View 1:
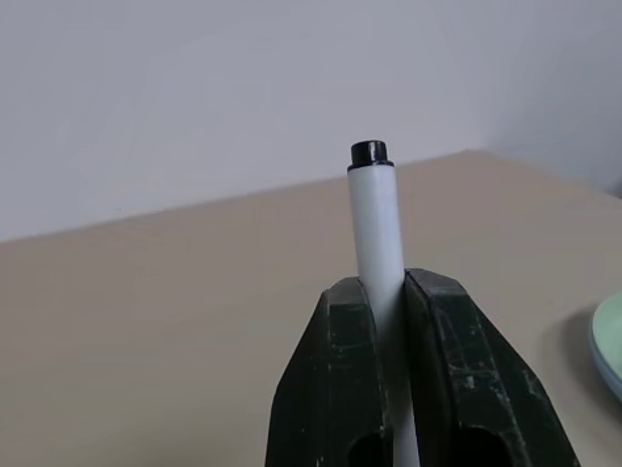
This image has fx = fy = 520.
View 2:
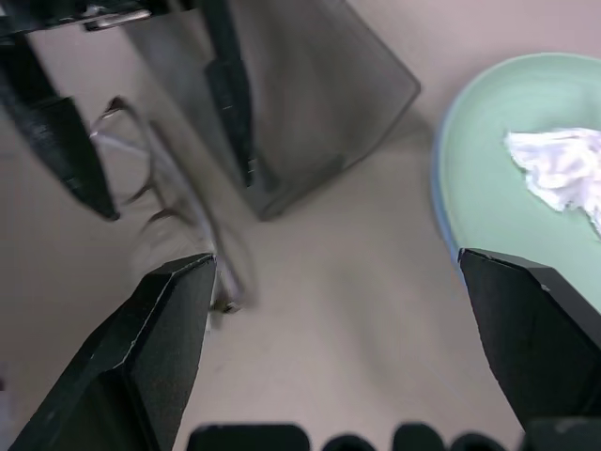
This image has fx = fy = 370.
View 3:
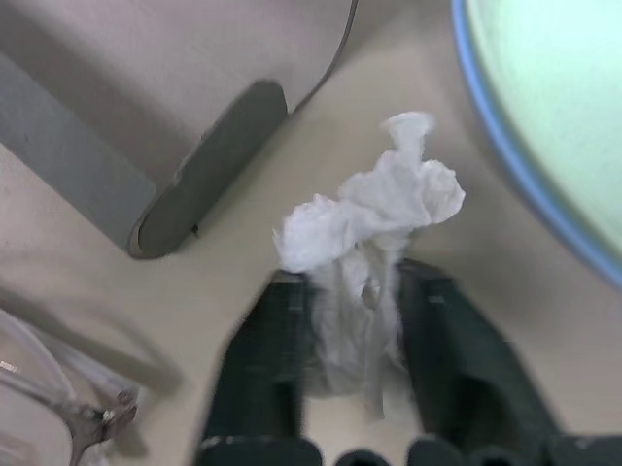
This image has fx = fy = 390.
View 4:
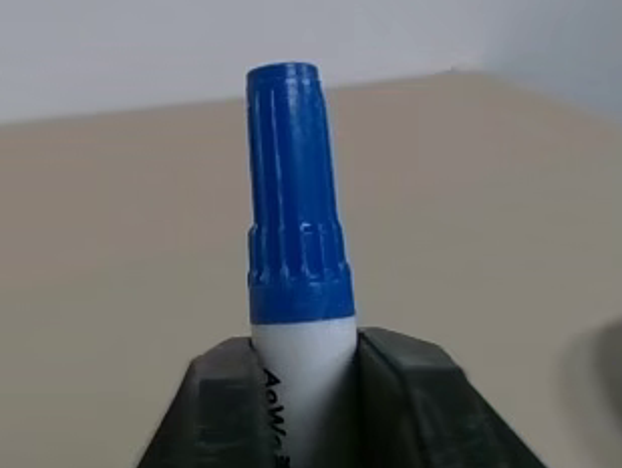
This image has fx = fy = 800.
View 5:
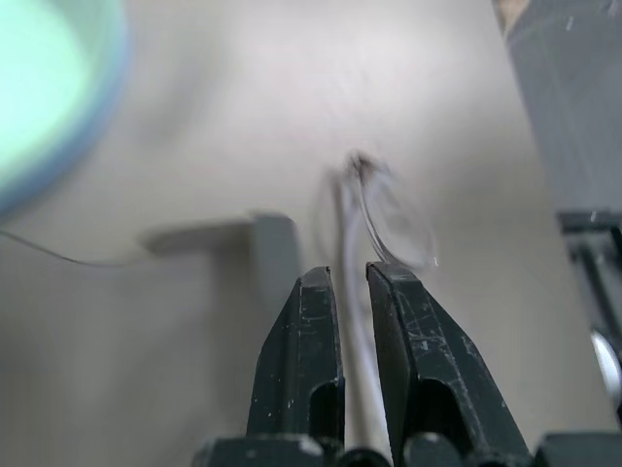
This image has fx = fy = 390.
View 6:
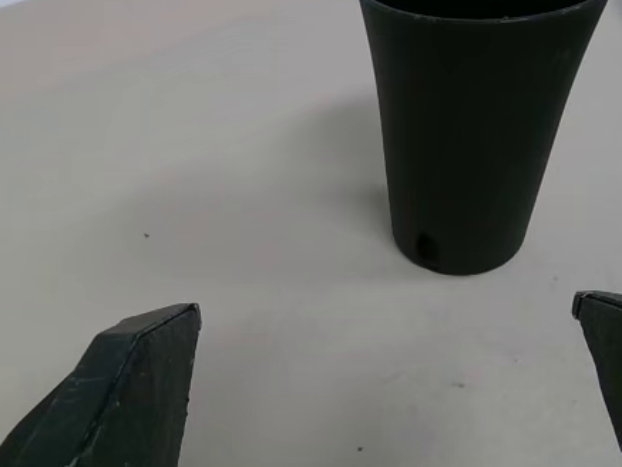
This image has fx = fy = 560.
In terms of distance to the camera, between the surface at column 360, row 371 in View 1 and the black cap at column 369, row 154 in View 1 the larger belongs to the black cap at column 369, row 154 in View 1.
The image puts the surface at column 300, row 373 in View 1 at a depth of 2.7 inches.
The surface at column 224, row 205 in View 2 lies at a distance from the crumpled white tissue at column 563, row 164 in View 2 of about 7.5 inches.
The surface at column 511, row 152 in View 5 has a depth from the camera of 7.6 inches.
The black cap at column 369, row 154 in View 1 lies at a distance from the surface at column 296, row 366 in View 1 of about 1.7 inches.
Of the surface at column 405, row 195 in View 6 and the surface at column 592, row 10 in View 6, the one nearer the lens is the surface at column 592, row 10 in View 6.
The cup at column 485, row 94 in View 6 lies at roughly 6.6 inches from the camera.
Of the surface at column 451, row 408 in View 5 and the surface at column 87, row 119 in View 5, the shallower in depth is the surface at column 451, row 408 in View 5.
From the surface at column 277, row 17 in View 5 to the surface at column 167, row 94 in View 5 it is 3.0 inches.
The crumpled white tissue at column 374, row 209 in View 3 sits 3.5 inches from the camera.
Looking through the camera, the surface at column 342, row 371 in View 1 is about 2.6 inches away.
